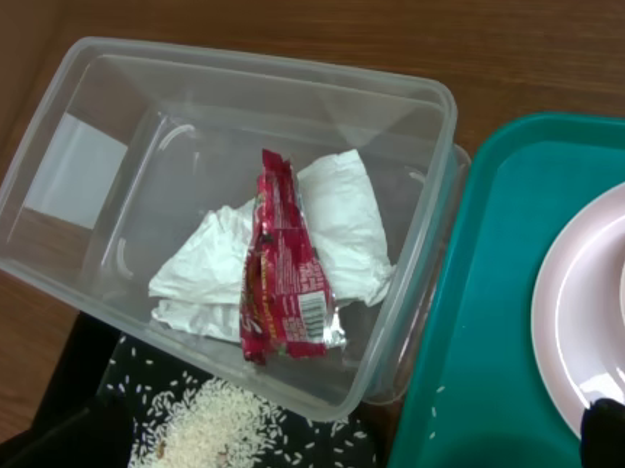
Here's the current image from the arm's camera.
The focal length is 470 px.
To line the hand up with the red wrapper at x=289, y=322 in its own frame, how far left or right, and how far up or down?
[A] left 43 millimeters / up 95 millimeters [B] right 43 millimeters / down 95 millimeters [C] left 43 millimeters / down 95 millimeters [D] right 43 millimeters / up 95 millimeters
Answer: C
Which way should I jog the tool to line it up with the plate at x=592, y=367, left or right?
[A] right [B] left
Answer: A
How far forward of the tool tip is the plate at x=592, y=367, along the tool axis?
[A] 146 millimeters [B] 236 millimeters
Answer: A
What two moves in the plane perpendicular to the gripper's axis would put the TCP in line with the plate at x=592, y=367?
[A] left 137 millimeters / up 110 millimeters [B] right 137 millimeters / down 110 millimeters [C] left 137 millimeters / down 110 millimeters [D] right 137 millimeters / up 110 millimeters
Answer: B
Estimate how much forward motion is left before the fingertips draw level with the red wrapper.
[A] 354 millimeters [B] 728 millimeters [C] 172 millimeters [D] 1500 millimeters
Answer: C
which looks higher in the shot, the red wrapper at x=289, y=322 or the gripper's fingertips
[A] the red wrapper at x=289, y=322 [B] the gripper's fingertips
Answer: A
